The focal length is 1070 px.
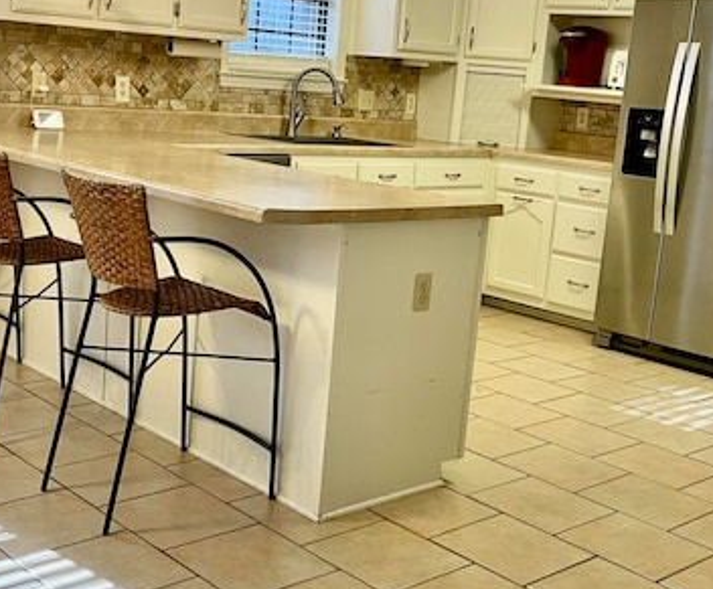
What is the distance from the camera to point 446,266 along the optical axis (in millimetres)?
3162

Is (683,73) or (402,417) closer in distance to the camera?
(402,417)

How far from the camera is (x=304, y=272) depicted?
2.99 meters

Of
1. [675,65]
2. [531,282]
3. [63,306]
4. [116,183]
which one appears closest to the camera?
[116,183]

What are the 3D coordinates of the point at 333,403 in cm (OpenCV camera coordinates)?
(-6, 30, 296)

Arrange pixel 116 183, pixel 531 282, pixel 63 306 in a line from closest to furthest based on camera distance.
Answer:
pixel 116 183 < pixel 63 306 < pixel 531 282

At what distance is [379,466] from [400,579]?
19.8 inches

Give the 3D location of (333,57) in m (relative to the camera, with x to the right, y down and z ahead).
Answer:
(-0.13, -1.31, 5.92)

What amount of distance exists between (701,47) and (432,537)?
280 centimetres

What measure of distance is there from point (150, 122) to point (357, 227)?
2522 millimetres

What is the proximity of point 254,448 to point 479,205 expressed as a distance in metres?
0.98

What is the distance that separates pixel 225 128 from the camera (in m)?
5.45

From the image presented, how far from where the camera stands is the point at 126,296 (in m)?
2.99

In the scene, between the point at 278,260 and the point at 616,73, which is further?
the point at 616,73

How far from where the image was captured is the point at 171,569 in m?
2.64

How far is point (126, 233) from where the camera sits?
278 cm

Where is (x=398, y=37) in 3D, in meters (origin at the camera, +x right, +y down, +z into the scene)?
(0.22, -1.38, 5.76)

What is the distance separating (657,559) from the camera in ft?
9.62

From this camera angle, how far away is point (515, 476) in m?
3.46

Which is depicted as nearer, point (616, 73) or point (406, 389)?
point (406, 389)

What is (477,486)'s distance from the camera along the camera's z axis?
335cm

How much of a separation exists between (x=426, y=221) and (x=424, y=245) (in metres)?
0.07

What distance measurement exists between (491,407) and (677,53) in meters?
1.87
